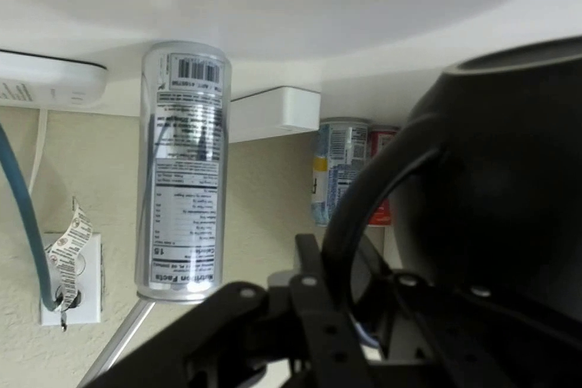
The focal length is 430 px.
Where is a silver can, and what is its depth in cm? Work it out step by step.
Location: (185, 67)
Opposite edges: (176, 301), (187, 42)
Apparent span = sqrt((187 - 176)^2 + (301 - 42)^2) = 259 px
Real span: about 15.2 cm
Distance = focal length * real span / apparent span = 430 * 15.2 / 259 = 25.2 cm
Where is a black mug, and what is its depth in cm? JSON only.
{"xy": [499, 166], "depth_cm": 12.1}
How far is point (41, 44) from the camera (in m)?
0.270
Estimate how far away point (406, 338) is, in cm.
10.4
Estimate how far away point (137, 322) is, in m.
0.362
